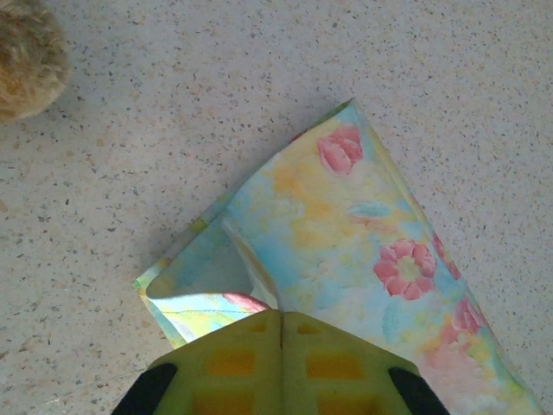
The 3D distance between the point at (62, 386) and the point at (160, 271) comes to 7.9 cm.
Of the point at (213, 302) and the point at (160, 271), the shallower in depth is the point at (213, 302).
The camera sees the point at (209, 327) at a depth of 17.3 cm.
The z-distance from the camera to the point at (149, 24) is 21.6 cm.
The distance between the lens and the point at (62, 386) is 18.0 cm.
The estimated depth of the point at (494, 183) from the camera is 29.7 cm.
